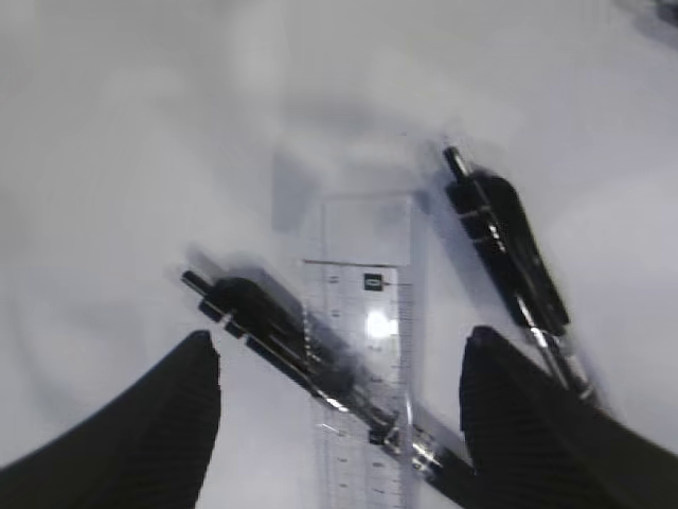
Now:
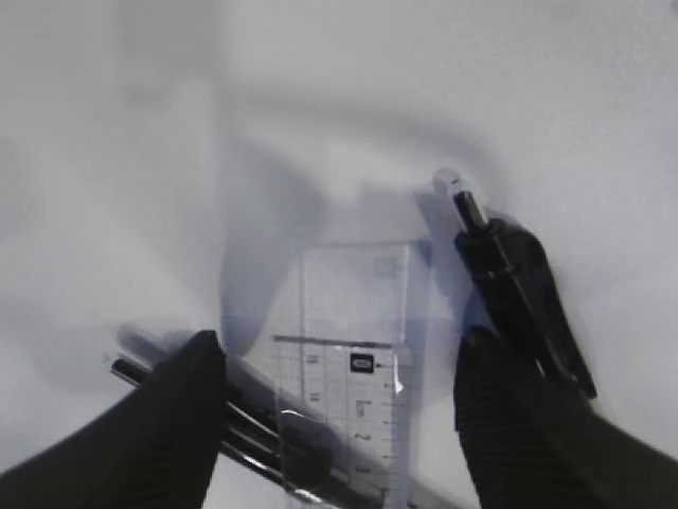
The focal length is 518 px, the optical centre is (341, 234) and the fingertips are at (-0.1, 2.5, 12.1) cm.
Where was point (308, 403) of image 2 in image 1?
[330, 318]
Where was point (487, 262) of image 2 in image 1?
[470, 201]
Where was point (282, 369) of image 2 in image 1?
[309, 288]
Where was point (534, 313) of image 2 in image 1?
[511, 246]
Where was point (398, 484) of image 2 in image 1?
[407, 395]
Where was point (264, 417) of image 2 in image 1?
[295, 330]
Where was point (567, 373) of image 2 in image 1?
[543, 303]
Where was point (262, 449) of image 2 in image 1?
[292, 354]
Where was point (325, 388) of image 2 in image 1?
[344, 304]
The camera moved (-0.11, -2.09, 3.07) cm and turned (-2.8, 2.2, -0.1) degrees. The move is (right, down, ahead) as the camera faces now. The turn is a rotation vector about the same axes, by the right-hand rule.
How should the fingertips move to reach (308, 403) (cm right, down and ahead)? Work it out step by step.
Match in image 1: (330, 318)
Lens distortion: small
With the camera's turn undone = (330, 318) rotated by (2.8, -2.2, 0.1) degrees = (310, 292)
Parallax in y = 292 - 403 = -111 px
Pixels from centre = 292 - 234 = 58 px
Depth = (focal length × move down - pixels from centre × move ahead) / parallax = (518 × (-2.09) - 58 × 3.07) / (-111) = (-1082.62 - 178.06) / (-111) = -1260.68 / (-111) = 11.4 cm
Right of the camera = (x - centre x) × depth / focal length = (308 - 341) × 11.4 / 518 = -0.7 cm
Down from the camera = (y - centre y) × depth / focal length = (403 - 234) × 11.4 / 518 = 3.7 cm
Offset = (right, down, depth) - fingertips = (-0.7, 3.7, 11.4) - (-0.1, 2.5, 12.1) = (-0.6, 1.2, -0.7) cm
Would the fingertips close on that exact spot? yes
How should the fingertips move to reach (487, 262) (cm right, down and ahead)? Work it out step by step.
Match in image 1: (470, 201)
Lens distortion: small
With the camera's turn undone = (470, 201) rotated by (2.8, -2.2, 0.1) degrees = (450, 176)
Parallax in y = 176 - 262 = -86 px
Pixels from centre = 176 - 234 = -58 px
Depth = (focal length × move down - pixels from centre × move ahead) / parallax = (518 × (-2.09) - (-58) × 3.07) / (-86) = (-1082.62 - (-178.06)) / (-86) = -904.56 / (-86) = 10.5 cm
Right of the camera = (x - centre x) × depth / focal length = (487 - 341) × 10.5 / 518 = 3.0 cm
Down from the camera = (y - centre y) × depth / focal length = (262 - 234) × 10.5 / 518 = 0.6 cm
Offset = (right, down, depth) - fingertips = (3.0, 0.6, 10.5) - (-0.1, 2.5, 12.1) = (3.1, -1.9, -1.6) cm
Would the fingertips close on that exact spot? no
